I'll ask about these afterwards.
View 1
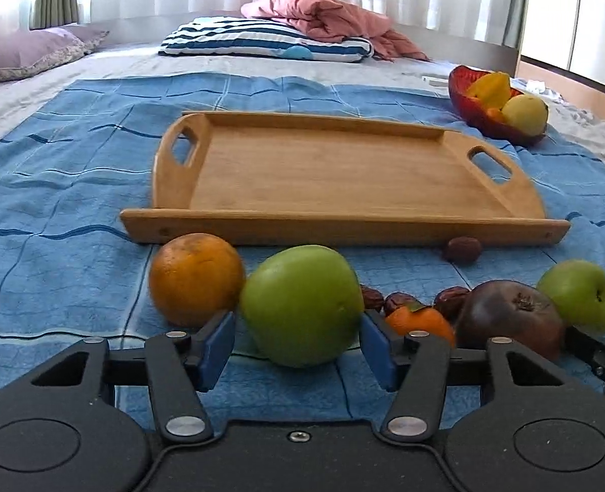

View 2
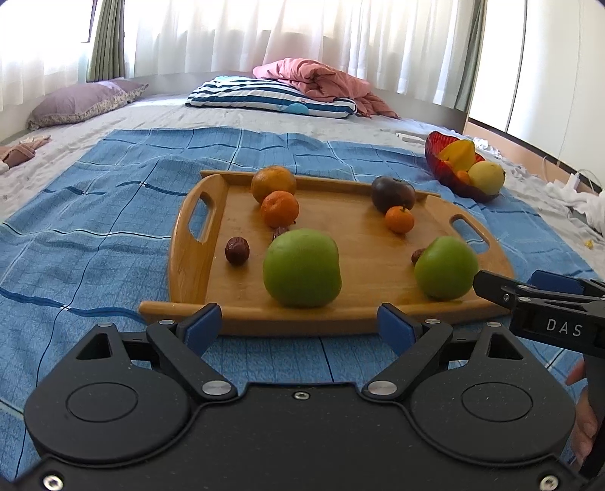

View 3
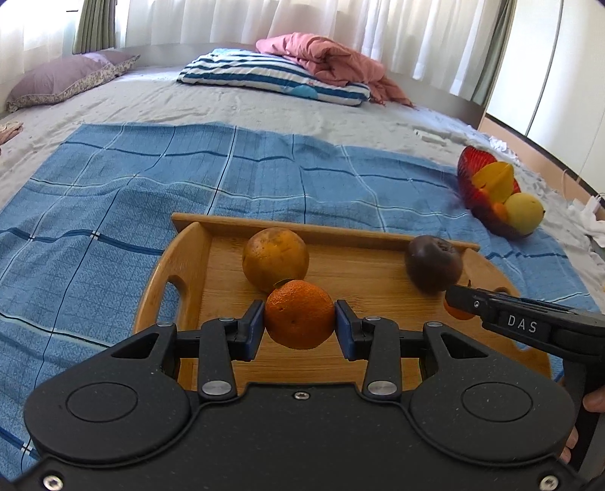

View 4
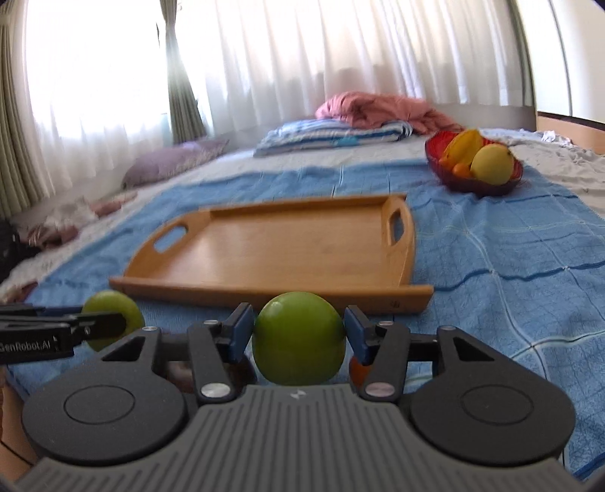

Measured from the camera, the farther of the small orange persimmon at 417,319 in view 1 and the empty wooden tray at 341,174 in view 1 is the empty wooden tray.
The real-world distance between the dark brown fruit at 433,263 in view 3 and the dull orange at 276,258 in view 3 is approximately 150 millimeters.
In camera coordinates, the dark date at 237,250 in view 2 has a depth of 240 millimeters.
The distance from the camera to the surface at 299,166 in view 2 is 455 millimeters.
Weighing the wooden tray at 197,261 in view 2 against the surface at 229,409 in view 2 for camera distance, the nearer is the surface at 229,409 in view 2.
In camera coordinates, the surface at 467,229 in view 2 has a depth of 356 millimeters.
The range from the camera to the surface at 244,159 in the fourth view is 1287 millimeters.
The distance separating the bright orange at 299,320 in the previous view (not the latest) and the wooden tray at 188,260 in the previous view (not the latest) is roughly 131 millimeters.
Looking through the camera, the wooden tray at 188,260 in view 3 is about 220 millimeters away.
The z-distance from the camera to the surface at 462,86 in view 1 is 625 millimeters.
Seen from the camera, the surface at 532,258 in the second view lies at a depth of 350 millimeters.
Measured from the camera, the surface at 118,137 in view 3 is 383 millimeters away.
